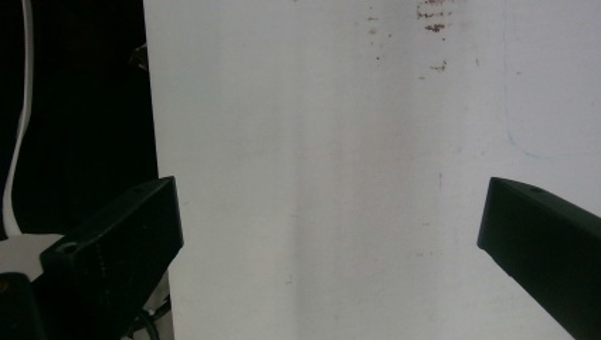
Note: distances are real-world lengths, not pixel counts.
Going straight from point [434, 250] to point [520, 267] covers 20 cm.
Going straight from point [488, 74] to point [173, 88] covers 27 cm.
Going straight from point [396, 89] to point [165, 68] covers 19 cm.
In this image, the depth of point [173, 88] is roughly 25 cm.
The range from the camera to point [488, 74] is 26 cm.
